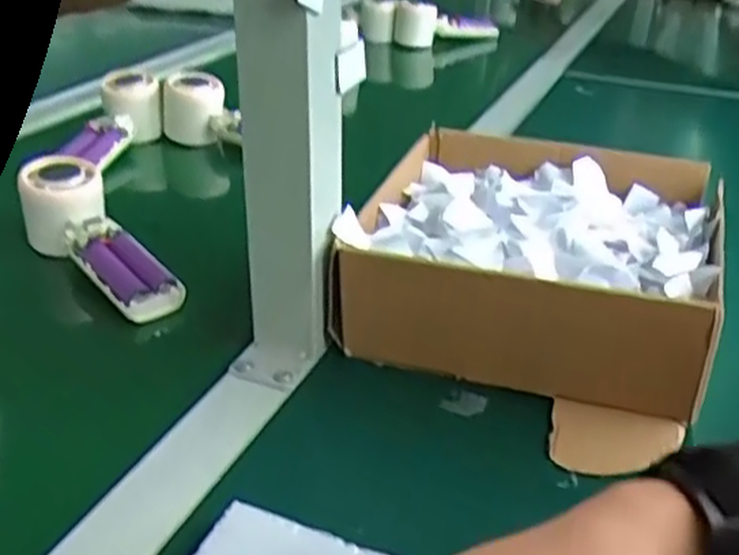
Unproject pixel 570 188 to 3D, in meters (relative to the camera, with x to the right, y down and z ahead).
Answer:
(0.131, -0.058, 0.525)

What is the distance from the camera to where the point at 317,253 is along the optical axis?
0.441 meters

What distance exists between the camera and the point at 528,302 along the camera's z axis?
1.338ft

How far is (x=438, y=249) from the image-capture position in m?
0.445

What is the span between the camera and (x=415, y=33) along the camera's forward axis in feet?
3.748

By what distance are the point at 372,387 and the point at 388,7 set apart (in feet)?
2.678

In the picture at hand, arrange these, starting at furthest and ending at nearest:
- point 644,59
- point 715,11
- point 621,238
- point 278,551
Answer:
point 715,11, point 644,59, point 621,238, point 278,551

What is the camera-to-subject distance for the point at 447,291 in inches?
16.81

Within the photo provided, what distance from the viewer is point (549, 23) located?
1394 millimetres

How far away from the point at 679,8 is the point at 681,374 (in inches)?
45.67

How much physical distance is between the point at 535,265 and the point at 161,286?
0.239 meters

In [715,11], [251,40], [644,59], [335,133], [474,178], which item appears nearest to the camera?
[251,40]

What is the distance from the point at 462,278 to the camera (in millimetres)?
418

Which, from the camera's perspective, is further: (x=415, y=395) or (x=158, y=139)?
(x=158, y=139)

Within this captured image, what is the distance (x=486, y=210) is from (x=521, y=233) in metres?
0.042

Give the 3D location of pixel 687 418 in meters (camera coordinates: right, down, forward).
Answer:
(0.164, 0.072, 0.417)

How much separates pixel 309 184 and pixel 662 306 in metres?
0.184

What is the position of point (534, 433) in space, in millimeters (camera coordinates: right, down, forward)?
(85, 81, 419)

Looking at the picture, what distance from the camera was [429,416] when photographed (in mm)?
436

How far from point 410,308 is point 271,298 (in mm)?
80

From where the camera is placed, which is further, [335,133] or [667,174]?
[667,174]

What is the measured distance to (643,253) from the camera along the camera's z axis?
1.556 ft

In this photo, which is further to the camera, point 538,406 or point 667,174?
point 667,174
